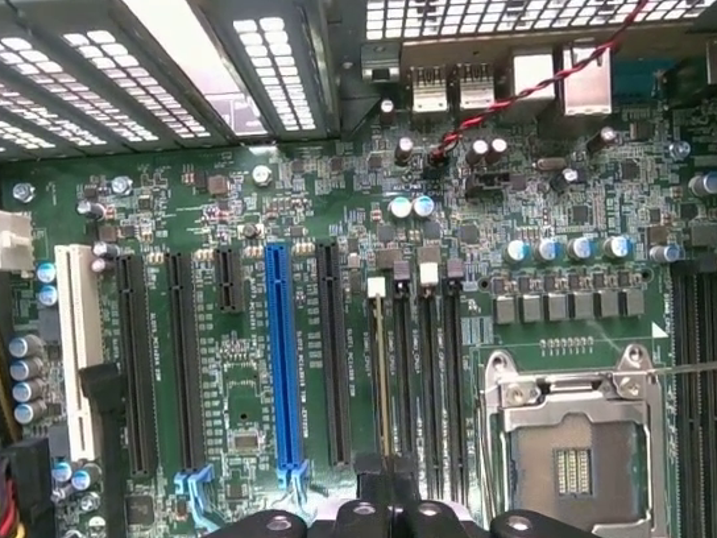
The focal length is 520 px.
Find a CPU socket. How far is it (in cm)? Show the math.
Location: (571, 466)
Edges: (481, 458), (664, 450)
Size in the image = √((664 − 481)² + (458 − 450)²) = 183 px
True size ≈ 7.8 cm
Depth = focal length × true size / size in the image = 520 × 7.8 / 183 = 22.2 cm
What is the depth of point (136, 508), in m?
0.221
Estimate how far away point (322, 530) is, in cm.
10.5
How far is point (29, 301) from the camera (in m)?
0.220
